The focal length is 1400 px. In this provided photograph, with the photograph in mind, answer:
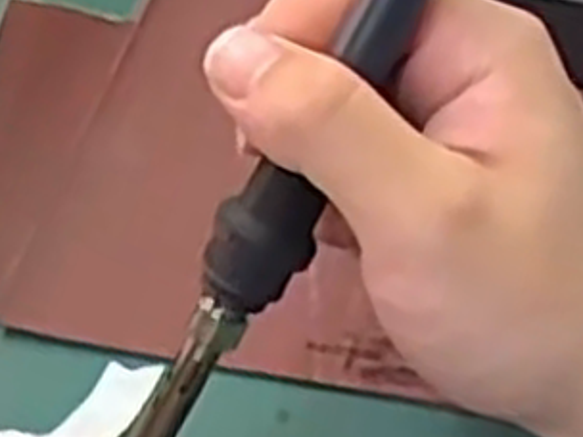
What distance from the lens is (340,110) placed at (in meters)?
0.272

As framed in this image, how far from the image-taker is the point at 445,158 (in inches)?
10.69

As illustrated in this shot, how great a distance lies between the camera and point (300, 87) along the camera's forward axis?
0.277 meters

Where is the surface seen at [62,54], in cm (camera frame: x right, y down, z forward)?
(-7.5, -5.5, 47.6)

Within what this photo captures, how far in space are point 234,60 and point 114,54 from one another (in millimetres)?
194

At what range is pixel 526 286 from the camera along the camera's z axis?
0.274 meters

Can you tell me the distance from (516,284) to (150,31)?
23.6 centimetres

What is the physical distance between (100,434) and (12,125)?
118 mm

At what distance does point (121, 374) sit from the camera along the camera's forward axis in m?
0.399

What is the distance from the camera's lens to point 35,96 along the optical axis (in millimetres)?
463

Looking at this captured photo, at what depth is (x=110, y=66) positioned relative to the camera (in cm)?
47.1

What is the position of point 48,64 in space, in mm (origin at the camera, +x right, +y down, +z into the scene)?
(-79, -51, 473)

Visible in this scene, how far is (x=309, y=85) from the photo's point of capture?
27.8 centimetres

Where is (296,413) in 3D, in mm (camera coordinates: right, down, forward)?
(2, 52, 385)

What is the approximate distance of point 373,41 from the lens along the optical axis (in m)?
0.290

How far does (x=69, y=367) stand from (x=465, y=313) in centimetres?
16.5
